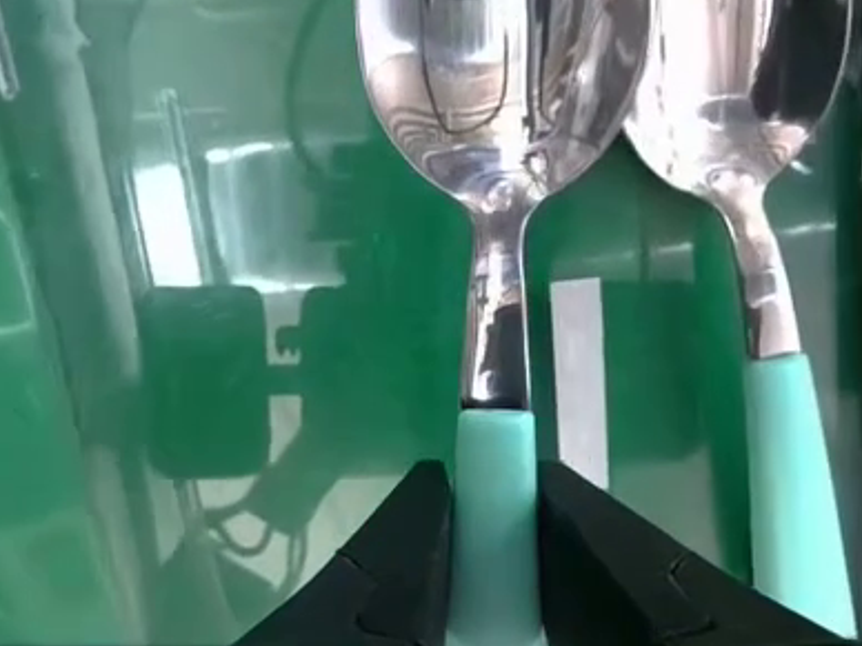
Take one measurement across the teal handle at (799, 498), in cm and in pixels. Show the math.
True size ≈ 1.4 cm
Endpoints: (751, 507), (834, 493)
Size in pixels = √((834 − 751)² + (507 − 493)²) = 84 px
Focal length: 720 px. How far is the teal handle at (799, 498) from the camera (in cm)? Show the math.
Depth = focal length × true size ÷ size in pixels = 720 × 1.4 ÷ 84 = 12.0 cm
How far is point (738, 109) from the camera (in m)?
0.115
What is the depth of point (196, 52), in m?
0.128
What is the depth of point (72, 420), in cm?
13.9
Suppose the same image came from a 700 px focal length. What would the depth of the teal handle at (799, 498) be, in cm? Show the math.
Depth = focal length × true size ÷ size in pixels = 700 × 1.4 ÷ 84 = 11.7 cm
